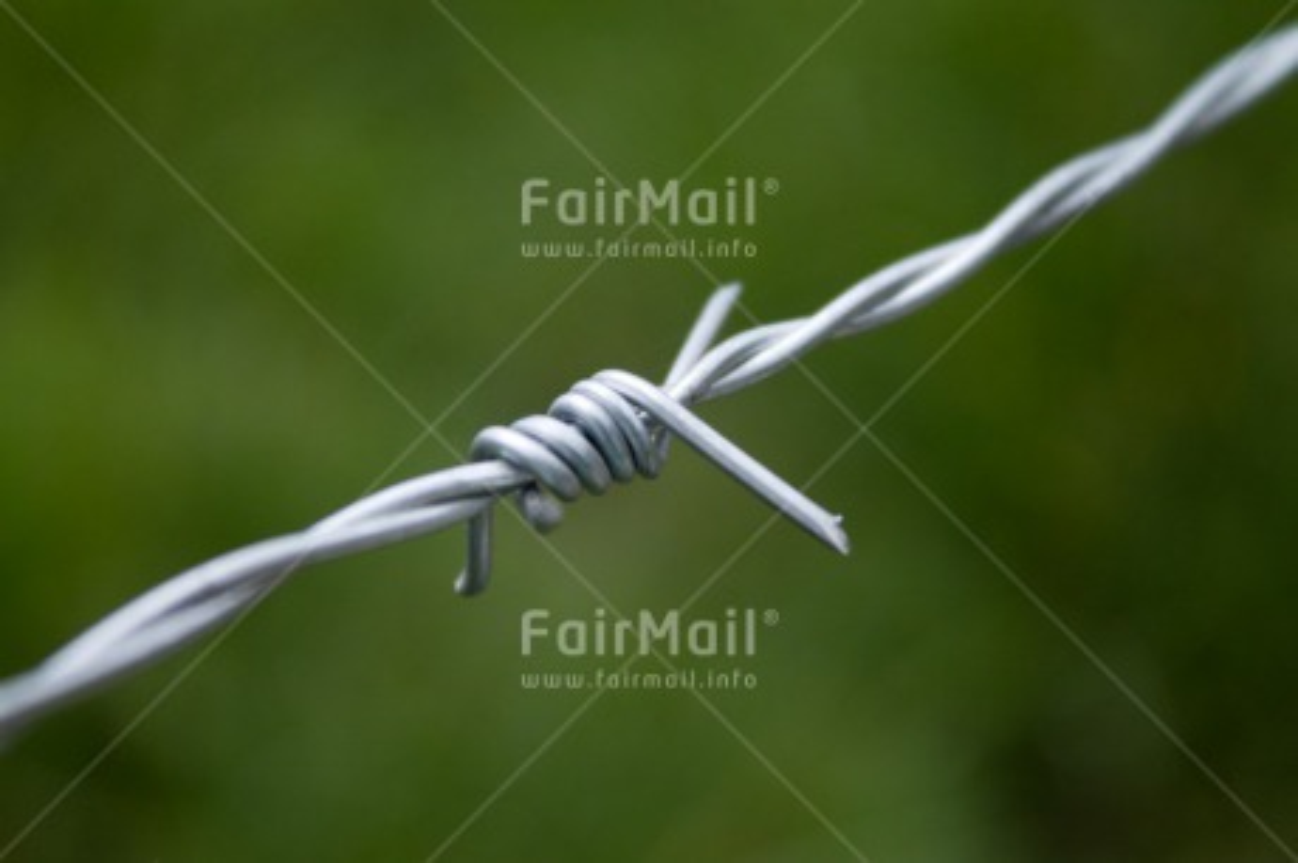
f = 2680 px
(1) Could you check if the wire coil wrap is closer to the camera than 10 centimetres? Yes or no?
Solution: No
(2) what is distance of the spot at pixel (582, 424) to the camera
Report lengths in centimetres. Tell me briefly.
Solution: 22.0 centimetres, roughly.
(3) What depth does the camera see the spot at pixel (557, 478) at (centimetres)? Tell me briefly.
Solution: The depth is 21.8 centimetres.
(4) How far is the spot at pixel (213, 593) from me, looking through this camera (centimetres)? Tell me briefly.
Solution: Depth: 20.7 centimetres.
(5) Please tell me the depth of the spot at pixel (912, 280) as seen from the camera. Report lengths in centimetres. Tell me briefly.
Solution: I'd estimate 24.0 centimetres.
